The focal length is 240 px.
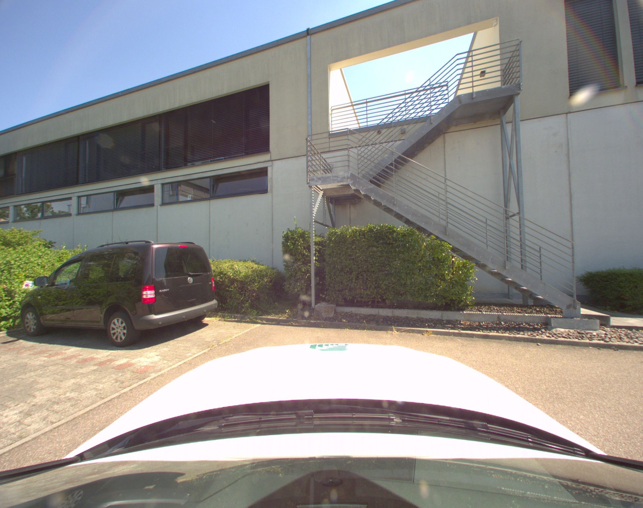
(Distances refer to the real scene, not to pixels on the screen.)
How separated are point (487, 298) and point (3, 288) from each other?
11.8 metres

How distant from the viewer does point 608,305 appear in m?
5.35

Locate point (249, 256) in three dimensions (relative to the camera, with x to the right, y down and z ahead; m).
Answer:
(-2.90, 0.14, 9.06)

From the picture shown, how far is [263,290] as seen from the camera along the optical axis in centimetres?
627

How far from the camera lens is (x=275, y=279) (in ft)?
23.0

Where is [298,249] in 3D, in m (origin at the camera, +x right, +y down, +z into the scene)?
(-0.70, -0.08, 6.00)

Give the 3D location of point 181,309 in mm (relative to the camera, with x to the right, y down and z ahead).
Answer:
(-2748, 1064, 4569)

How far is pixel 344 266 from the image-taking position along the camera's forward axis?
5.70m

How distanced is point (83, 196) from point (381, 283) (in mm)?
15489

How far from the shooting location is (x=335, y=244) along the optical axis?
5670 mm

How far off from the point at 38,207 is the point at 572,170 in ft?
84.6

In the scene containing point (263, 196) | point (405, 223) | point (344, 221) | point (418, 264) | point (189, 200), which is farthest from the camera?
point (189, 200)

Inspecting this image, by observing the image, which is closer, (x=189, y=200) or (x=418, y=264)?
(x=418, y=264)

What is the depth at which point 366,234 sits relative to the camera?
5501 mm

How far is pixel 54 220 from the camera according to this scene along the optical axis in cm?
1285

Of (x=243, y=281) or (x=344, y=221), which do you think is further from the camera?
(x=344, y=221)

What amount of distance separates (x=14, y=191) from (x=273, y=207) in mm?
17341

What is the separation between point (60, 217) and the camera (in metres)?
12.7

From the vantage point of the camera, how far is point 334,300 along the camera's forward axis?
225 inches

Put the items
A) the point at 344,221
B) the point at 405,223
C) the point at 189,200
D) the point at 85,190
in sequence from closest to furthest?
the point at 405,223
the point at 344,221
the point at 189,200
the point at 85,190

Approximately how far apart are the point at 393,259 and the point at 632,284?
4.89 metres

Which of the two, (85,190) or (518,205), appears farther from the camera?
(85,190)

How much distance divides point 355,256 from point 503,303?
11.9 feet
